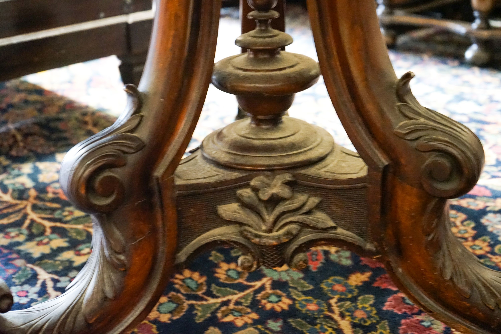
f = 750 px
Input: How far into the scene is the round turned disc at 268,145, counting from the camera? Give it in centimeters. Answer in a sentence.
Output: The distance from the camera to the round turned disc at 268,145 is 90.4 centimeters.
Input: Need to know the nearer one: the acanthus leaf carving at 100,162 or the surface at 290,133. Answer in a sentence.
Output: Of the acanthus leaf carving at 100,162 and the surface at 290,133, the shallower in depth is the acanthus leaf carving at 100,162.
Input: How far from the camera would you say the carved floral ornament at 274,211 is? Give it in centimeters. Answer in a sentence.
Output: From where the picture was taken, the carved floral ornament at 274,211 is about 87.5 centimeters away.
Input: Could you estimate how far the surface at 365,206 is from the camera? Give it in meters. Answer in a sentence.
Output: The distance between the lens and the surface at 365,206 is 0.859 meters.
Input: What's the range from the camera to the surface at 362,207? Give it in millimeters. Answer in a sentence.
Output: Along the camera's viewing axis, the surface at 362,207 is 863 millimeters out.
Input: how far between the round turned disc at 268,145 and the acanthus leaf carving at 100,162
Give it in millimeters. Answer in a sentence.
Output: Measured point to point, the round turned disc at 268,145 and the acanthus leaf carving at 100,162 are 216 millimeters apart.
